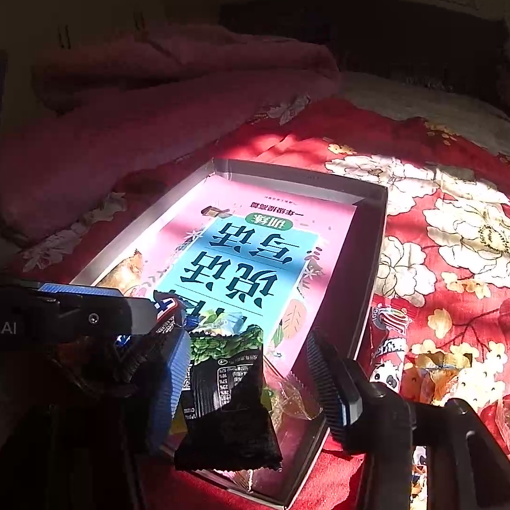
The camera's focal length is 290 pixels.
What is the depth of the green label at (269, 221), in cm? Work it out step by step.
Actual size ≈ 5.0 cm
Endpoints: (246, 216), (292, 226)
Size in the image = √((292 − 246)² + (226 − 216)²) = 47 px
Depth = focal length × actual size / size in the image = 290 × 5.0 / 47 = 30.9 cm
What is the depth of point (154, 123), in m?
0.410
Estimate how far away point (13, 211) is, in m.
0.289
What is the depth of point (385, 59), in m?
1.376
